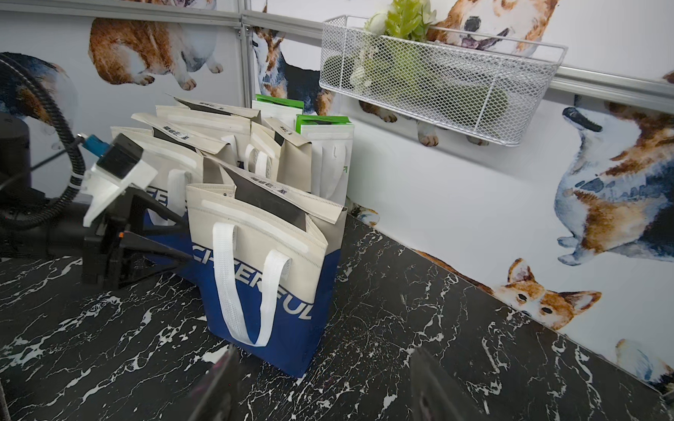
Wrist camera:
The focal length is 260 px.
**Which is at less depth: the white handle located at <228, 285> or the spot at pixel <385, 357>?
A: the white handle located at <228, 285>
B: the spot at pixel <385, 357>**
A

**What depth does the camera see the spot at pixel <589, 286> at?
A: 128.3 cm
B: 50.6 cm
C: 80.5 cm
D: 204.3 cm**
B

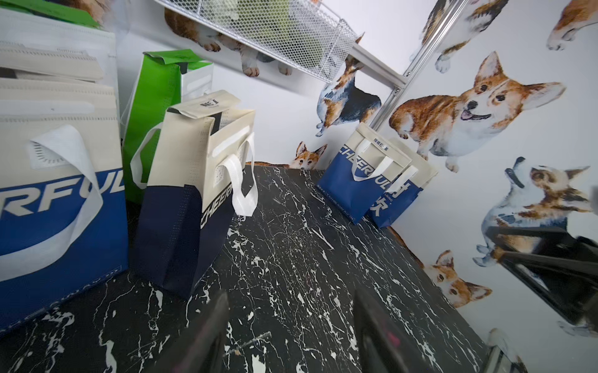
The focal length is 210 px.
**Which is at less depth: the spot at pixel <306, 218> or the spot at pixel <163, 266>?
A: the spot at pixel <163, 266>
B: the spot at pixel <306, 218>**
A

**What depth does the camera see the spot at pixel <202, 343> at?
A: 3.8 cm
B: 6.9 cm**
B

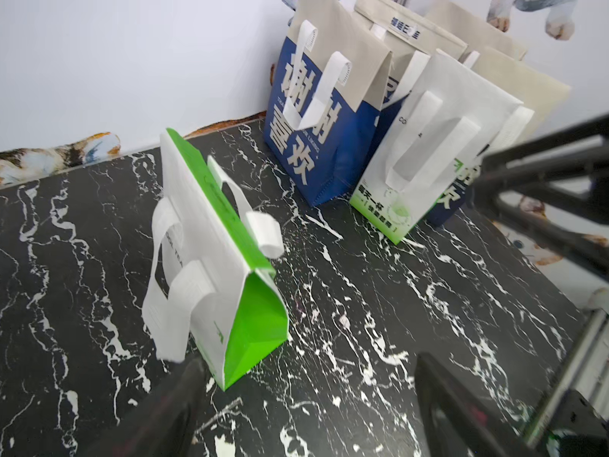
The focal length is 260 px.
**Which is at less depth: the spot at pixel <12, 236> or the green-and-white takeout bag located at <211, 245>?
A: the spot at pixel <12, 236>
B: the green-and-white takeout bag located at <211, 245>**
B

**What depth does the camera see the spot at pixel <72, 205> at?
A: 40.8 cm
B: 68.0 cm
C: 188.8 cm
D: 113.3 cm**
A

